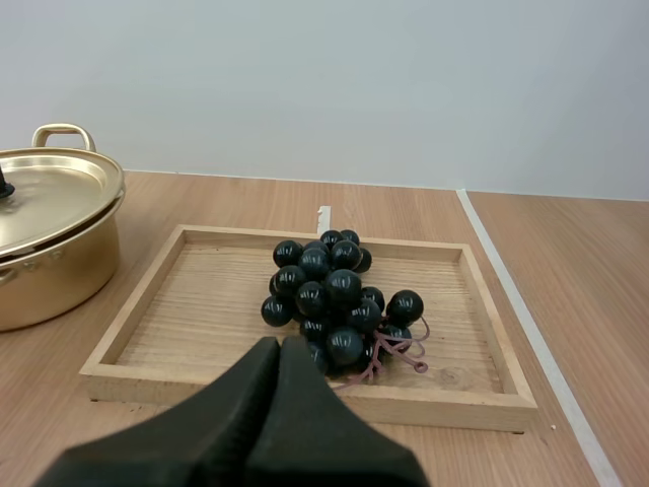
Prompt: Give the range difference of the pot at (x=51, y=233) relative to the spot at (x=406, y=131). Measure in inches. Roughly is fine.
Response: Approx. -8 inches

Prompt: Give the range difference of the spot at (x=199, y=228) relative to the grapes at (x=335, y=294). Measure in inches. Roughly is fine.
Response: Approx. 5 inches

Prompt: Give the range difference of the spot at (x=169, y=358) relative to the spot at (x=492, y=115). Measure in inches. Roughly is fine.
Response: Approx. -7 inches

